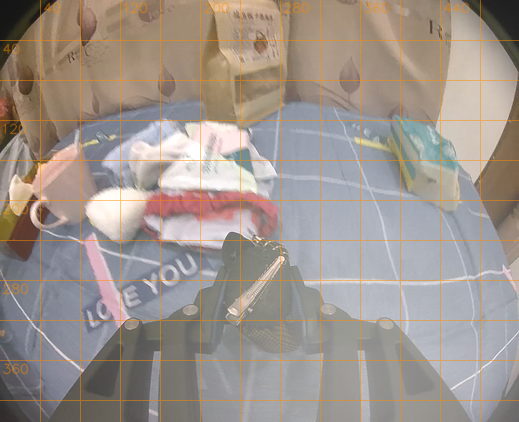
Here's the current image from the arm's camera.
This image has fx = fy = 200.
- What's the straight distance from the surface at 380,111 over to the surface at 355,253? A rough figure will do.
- 16 inches.
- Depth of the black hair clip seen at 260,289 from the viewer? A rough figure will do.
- 4 inches.
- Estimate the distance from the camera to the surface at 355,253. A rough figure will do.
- 7 inches.
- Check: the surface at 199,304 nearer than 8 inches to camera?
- Yes.
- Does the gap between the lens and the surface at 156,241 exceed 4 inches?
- Yes.
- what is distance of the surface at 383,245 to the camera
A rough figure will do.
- 7 inches.
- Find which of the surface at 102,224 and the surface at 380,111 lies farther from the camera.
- The surface at 380,111.
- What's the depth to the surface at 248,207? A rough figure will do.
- 6 inches.
